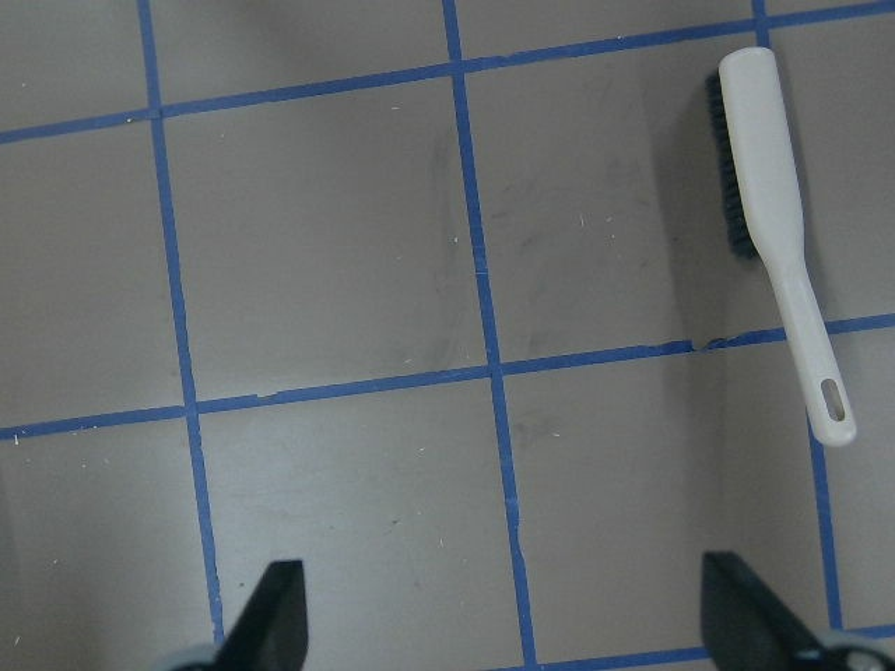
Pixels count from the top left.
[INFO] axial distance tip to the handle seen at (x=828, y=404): 26.0cm
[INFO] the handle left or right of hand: right
